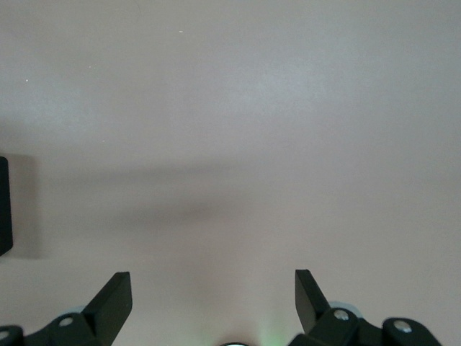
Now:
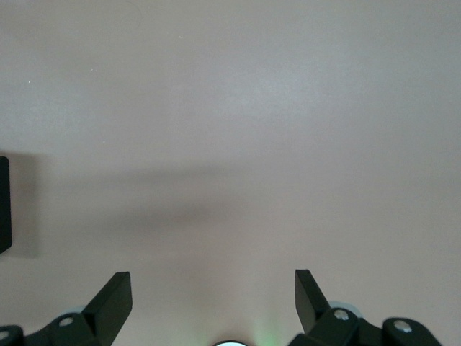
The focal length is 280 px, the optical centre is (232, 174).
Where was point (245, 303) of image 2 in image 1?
[249, 305]
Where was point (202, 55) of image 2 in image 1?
[203, 50]
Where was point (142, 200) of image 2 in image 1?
[143, 200]
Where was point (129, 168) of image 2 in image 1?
[129, 167]
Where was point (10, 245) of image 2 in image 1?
[11, 246]
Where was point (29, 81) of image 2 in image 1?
[26, 80]
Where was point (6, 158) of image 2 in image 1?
[5, 159]
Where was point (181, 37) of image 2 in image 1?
[181, 31]
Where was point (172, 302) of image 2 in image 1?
[175, 303]
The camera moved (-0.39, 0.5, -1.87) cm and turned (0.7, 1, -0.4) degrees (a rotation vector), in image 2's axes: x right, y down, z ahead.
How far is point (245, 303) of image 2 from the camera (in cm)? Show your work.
In image 1: (249, 305)
Lens distortion: small
With the camera's turn undone = (249, 305) rotated by (-0.7, -1, 0.4) degrees = (243, 309)
Parallax in y = 309 - 303 = 6 px, too small to triangulate
Depth ≈ 69.3 cm
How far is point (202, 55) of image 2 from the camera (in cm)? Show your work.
In image 1: (203, 50)
Lens distortion: small
With the camera's turn undone = (203, 50) rotated by (-0.7, -1, 0.4) degrees = (199, 54)
Parallax in x = 199 - 202 = -3 px, too small to triangulate
Depth ≈ 58.6 cm
